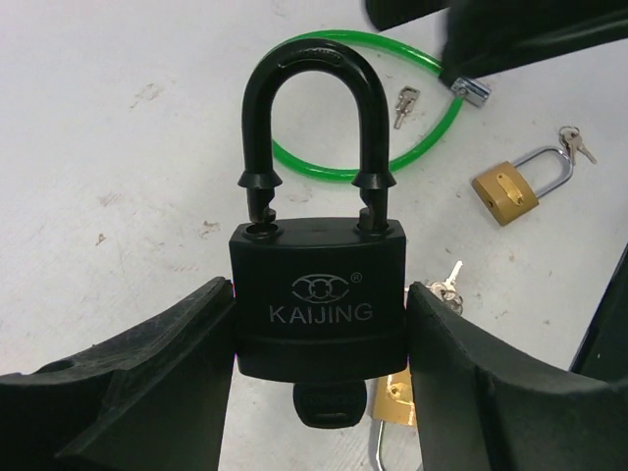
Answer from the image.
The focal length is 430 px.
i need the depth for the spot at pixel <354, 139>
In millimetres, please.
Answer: It's 443 mm away.
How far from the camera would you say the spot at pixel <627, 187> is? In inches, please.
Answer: It's about 17.8 in away.
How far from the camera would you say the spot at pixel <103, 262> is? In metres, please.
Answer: 0.383 m.
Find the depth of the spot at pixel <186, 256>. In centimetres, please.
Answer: About 39.0 cm from the camera.
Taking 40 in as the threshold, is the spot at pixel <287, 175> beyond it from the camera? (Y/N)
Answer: N
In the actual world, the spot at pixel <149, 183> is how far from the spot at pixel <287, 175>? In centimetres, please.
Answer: 13.1 cm
